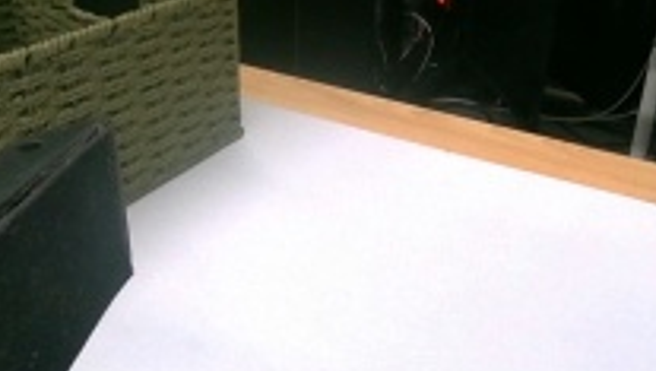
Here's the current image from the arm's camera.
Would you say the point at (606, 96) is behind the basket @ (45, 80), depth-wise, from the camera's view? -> yes
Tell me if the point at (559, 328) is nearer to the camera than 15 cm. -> no
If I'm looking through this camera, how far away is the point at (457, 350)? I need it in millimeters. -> About 332 mm.
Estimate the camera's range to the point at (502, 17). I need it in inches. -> I'd estimate 67.5 in.
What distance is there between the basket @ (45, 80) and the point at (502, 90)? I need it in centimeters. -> Somewhere around 157.0 cm.
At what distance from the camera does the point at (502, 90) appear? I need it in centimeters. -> Maybe 180.4 cm.
